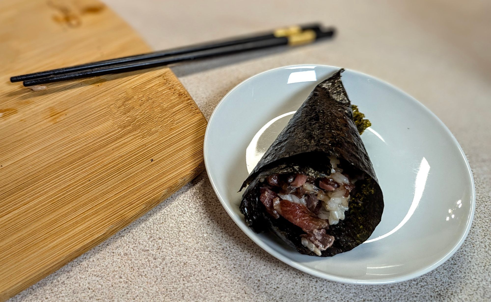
Q: How far is the nori seaweed wrapper at pixel <312, 160> from the black chopsticks at pixel <179, 55>? I need it in centimetres.
A: 15.3 cm.
Q: what depth is the nori seaweed wrapper at
I need it in centimetres.
A: 23.1 cm.
Q: Find the depth of the white round plate. I need it in centimetres.
A: 27.8 cm.
